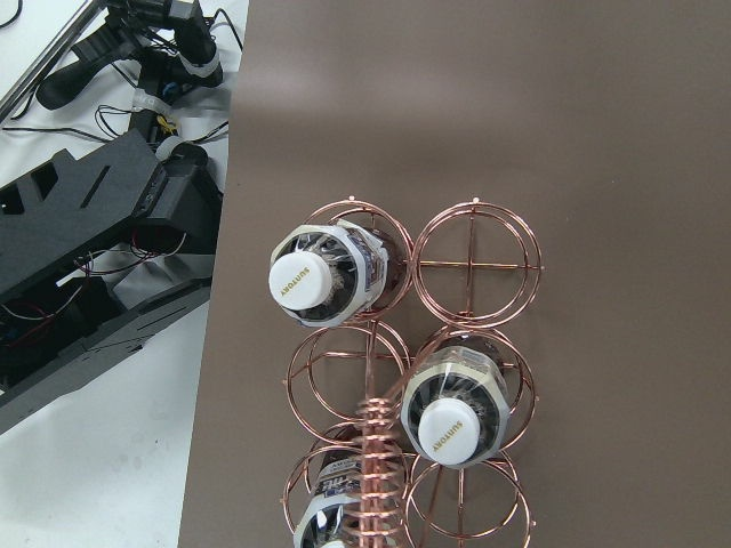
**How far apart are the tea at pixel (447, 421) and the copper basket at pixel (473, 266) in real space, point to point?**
Approximately 211 mm.

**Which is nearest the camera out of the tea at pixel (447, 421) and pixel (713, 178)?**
The tea at pixel (447, 421).

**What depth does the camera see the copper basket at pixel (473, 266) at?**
Approximately 472 mm.

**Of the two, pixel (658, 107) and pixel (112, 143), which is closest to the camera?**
Pixel (658, 107).

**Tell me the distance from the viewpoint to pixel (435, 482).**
Approximately 479 mm.

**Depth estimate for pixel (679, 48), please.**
Approximately 447 mm.

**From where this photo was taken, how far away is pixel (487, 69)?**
Approximately 469 mm.

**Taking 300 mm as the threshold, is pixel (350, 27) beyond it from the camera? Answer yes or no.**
Yes.

